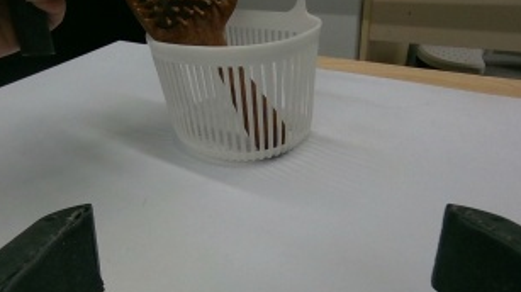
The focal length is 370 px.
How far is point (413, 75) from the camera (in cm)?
43.5
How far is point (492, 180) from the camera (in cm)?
25.0
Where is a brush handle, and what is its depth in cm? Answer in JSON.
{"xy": [255, 107], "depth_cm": 27.1}
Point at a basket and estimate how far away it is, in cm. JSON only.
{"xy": [246, 85], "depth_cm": 25.7}
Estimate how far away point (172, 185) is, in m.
0.290
